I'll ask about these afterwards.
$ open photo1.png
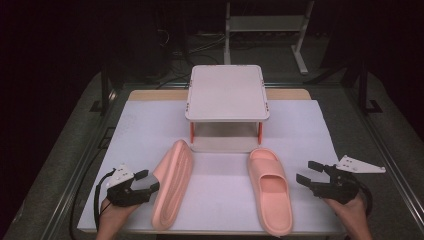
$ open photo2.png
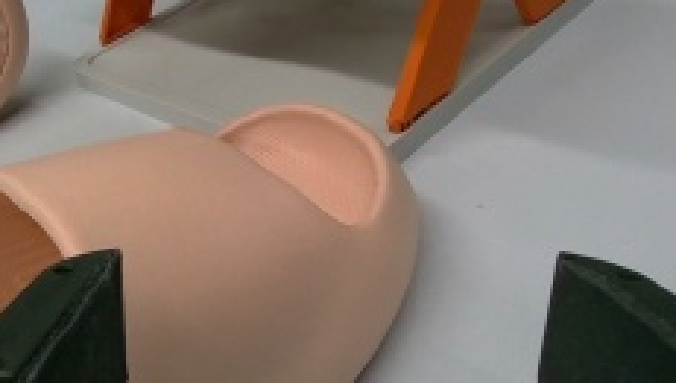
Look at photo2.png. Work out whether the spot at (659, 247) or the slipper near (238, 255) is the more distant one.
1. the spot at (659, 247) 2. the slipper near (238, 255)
1. the spot at (659, 247)
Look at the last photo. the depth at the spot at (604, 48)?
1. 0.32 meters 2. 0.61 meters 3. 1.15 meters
1. 0.32 meters
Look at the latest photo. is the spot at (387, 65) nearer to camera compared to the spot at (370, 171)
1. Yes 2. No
2. No
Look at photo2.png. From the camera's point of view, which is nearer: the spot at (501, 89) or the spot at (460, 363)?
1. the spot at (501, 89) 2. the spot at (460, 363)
2. the spot at (460, 363)
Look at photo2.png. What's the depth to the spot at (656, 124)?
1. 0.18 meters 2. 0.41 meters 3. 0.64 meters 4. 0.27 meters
4. 0.27 meters
